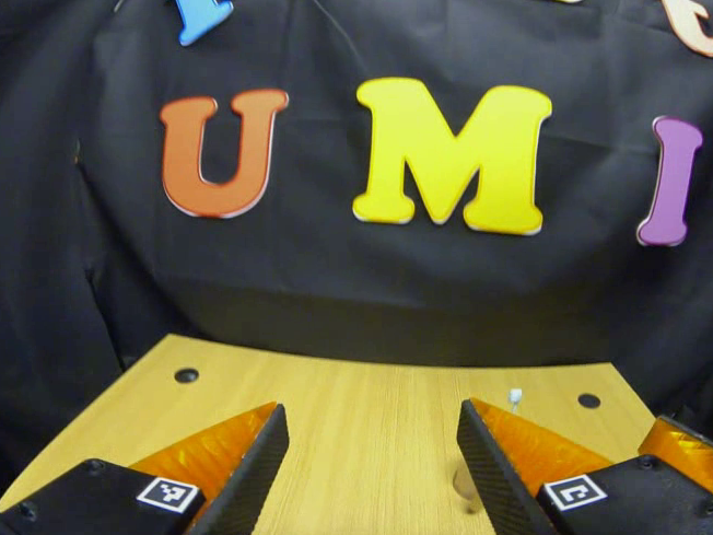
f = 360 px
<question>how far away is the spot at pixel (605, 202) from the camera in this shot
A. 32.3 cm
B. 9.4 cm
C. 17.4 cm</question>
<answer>A. 32.3 cm</answer>
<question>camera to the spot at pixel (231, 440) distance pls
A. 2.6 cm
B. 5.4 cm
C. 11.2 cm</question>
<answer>C. 11.2 cm</answer>
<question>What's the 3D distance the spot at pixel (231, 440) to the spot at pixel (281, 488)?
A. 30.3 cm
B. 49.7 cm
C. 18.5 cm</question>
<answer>A. 30.3 cm</answer>
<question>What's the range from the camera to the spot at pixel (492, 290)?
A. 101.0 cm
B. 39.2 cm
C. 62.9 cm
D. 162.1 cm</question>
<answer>B. 39.2 cm</answer>
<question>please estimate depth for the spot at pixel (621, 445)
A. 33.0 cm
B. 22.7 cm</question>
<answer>A. 33.0 cm</answer>
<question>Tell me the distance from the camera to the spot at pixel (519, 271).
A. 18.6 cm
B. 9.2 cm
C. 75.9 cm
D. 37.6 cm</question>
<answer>D. 37.6 cm</answer>
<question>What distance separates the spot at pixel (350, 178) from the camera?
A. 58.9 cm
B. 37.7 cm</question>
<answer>B. 37.7 cm</answer>
